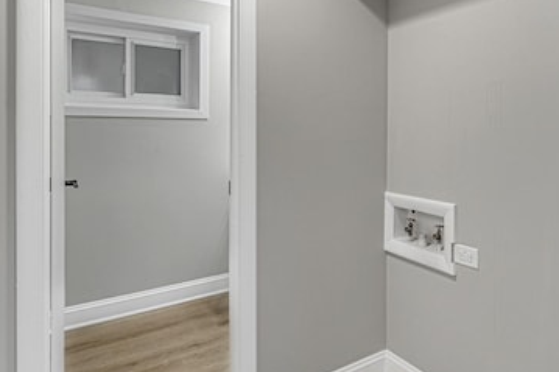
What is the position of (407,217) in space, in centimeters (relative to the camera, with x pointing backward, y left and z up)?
(-216, -71, -17)

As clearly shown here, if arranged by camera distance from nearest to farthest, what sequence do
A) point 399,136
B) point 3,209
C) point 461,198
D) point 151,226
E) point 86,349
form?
point 3,209 → point 461,198 → point 399,136 → point 86,349 → point 151,226

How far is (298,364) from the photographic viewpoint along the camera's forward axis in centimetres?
202

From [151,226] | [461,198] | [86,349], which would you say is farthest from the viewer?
[151,226]

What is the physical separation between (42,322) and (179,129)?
7.07 feet

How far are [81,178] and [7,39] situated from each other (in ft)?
6.26

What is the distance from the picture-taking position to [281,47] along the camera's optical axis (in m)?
1.83

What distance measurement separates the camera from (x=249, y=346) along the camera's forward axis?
6.18 ft

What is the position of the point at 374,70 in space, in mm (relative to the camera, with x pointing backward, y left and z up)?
(-2080, -516, 621)

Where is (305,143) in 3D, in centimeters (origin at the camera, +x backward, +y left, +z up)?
(-193, -14, 20)

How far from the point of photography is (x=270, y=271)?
6.29 ft

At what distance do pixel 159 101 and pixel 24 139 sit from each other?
2278 mm

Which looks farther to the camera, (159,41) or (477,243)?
(159,41)

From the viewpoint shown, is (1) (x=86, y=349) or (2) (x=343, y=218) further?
(1) (x=86, y=349)

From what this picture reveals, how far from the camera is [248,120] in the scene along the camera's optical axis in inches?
70.2

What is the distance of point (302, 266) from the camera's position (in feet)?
6.55

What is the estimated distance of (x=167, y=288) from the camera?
351 cm

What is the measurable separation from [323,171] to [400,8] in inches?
38.0

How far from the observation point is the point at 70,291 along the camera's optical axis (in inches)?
127

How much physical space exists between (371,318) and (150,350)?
56.7 inches

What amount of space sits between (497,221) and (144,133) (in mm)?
2670

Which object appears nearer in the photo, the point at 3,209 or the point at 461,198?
the point at 3,209

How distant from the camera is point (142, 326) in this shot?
10.5 ft
